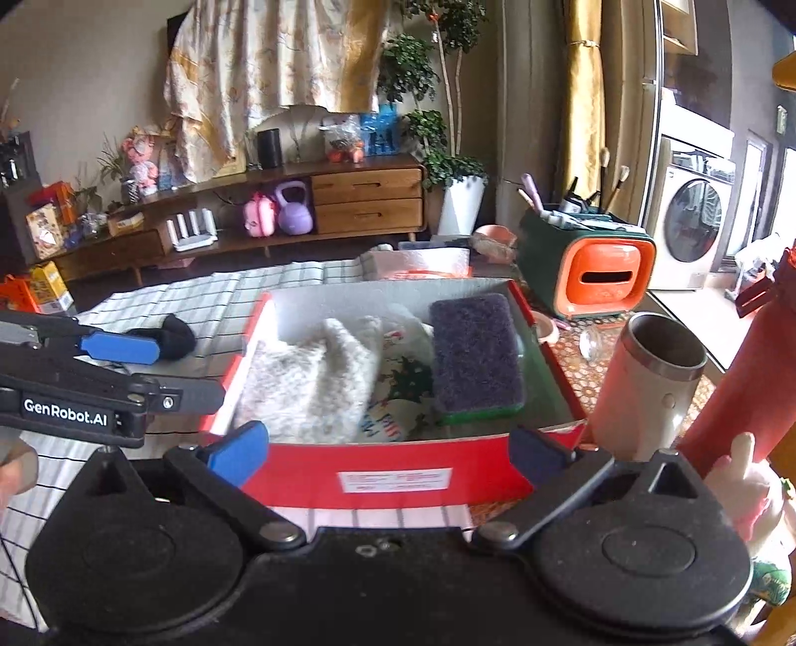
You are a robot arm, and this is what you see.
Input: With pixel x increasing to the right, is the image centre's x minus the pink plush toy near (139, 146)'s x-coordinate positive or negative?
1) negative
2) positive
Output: 2
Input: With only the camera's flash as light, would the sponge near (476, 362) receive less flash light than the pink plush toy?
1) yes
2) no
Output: 2
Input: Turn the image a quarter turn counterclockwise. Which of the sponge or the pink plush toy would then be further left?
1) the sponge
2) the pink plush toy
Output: 2
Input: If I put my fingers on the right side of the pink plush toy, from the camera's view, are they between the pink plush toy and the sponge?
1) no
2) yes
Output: 2
